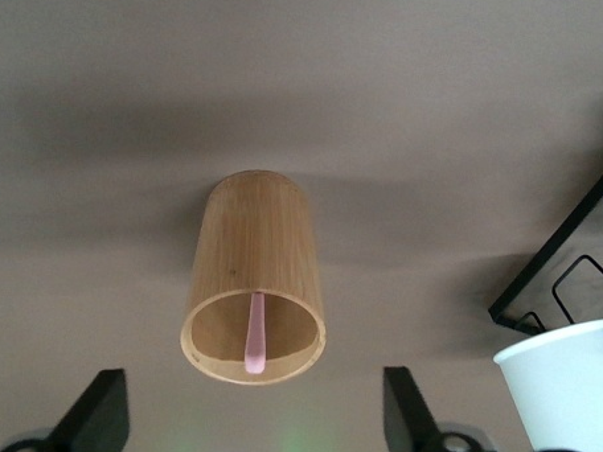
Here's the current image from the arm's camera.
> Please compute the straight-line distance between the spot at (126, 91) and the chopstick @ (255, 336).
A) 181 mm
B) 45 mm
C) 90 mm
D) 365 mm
A
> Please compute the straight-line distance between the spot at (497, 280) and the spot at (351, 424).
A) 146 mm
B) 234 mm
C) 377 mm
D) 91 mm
B
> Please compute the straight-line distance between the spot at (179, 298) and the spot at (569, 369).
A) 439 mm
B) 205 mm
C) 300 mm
C
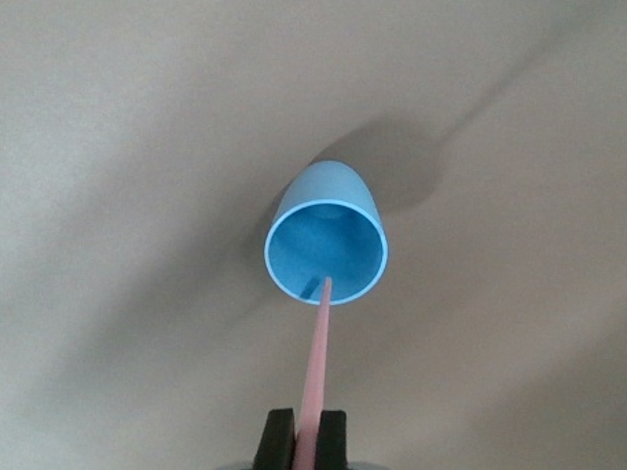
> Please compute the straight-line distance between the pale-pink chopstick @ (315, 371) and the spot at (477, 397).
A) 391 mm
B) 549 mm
A
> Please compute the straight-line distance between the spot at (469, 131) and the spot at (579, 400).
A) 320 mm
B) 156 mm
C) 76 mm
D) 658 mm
A
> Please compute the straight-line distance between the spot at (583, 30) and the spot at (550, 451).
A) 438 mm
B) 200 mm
A
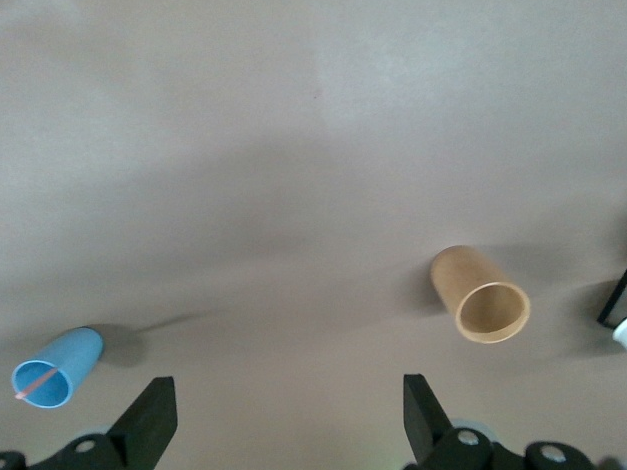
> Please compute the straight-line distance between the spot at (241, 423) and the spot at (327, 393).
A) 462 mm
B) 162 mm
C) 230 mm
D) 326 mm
B
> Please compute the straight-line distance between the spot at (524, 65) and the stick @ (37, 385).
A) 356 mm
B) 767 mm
B
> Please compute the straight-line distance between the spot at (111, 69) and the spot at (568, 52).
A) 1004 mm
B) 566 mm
B
